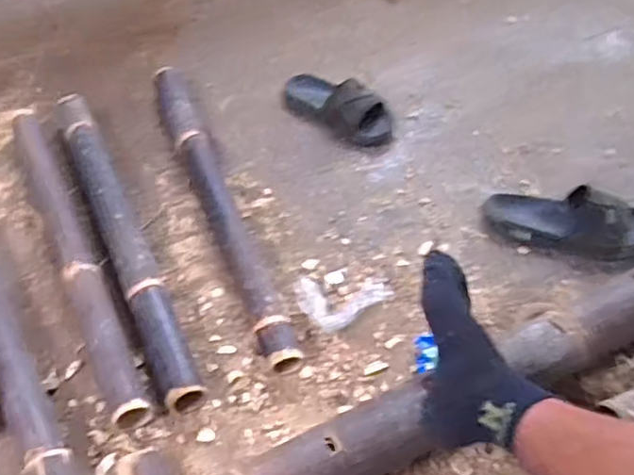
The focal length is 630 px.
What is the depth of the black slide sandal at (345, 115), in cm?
120.6
